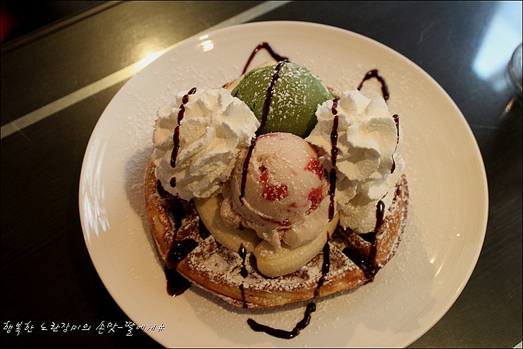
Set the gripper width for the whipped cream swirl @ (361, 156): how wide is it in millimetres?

Approximately 49 millimetres

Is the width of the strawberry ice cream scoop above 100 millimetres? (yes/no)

No

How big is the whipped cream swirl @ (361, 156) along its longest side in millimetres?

Approximately 87 millimetres

